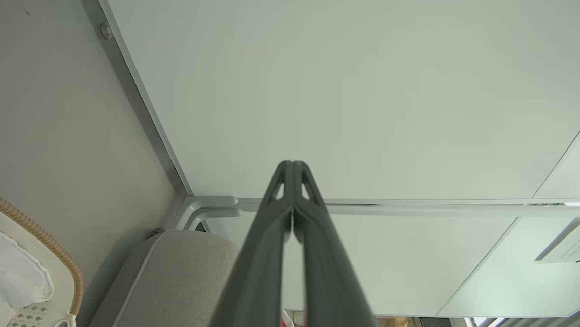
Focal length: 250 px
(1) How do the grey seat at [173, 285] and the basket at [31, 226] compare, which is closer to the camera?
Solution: basket
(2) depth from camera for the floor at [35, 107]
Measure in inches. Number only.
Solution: 16
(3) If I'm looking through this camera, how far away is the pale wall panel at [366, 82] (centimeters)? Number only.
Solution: 56
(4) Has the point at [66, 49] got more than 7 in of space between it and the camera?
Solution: Yes
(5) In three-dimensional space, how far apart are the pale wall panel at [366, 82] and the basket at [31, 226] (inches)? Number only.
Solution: 25
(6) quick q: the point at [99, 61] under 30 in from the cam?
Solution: Yes
